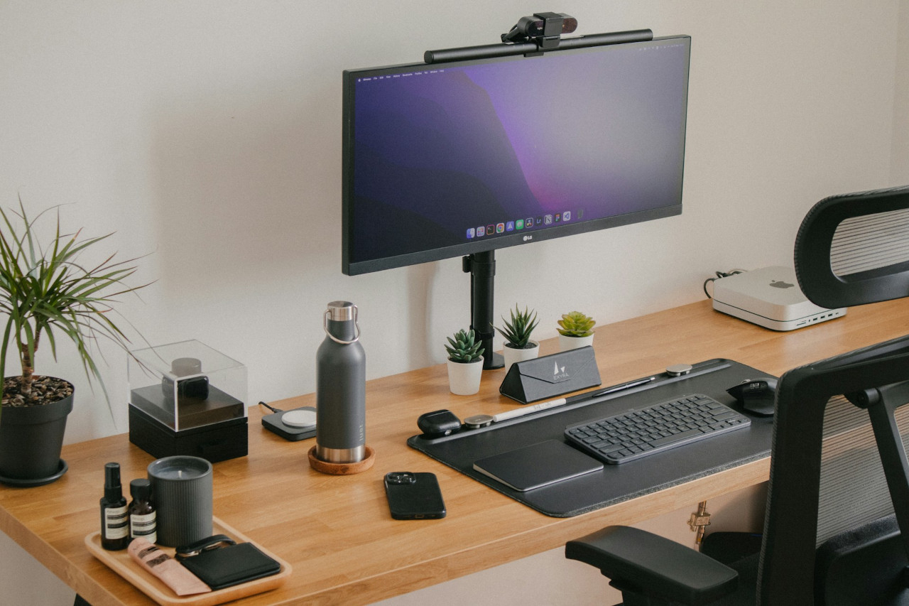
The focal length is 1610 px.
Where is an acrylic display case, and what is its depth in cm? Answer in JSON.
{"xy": [187, 401], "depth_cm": 239.3}
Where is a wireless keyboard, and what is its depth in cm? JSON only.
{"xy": [655, 428], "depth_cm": 252.0}
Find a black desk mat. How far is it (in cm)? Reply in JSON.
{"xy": [612, 474], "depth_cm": 239.0}
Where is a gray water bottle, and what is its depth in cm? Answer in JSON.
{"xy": [341, 386], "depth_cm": 235.3}
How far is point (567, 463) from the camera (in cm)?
240.5
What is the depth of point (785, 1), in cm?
319.3
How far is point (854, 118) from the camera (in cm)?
341.1
